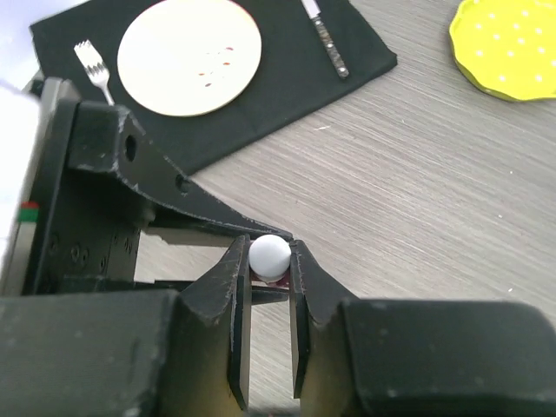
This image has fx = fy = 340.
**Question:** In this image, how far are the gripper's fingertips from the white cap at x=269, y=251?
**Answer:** Estimated at 3.2cm.

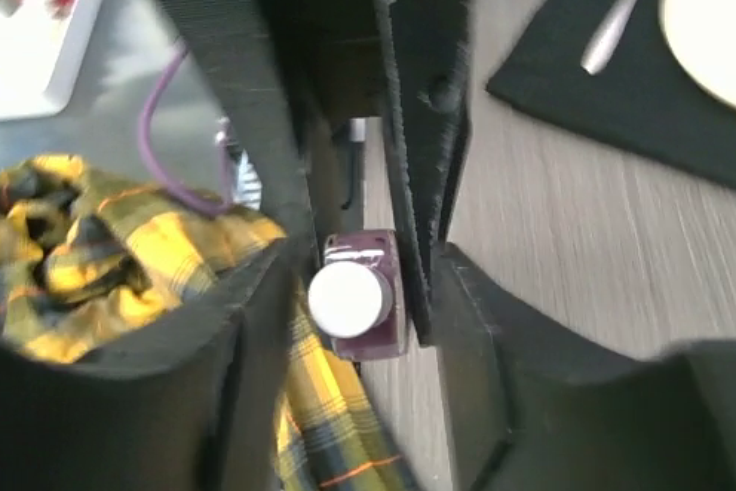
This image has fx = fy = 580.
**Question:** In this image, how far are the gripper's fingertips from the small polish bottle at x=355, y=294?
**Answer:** Estimated at 3.0cm.

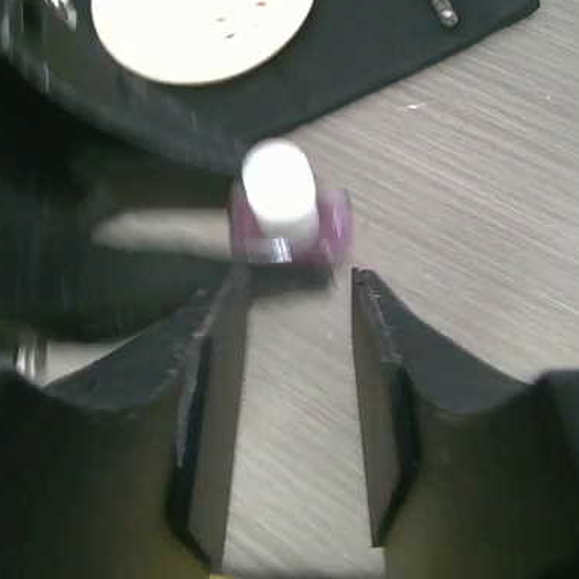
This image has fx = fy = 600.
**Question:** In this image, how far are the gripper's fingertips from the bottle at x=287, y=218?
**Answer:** Estimated at 2.6cm.

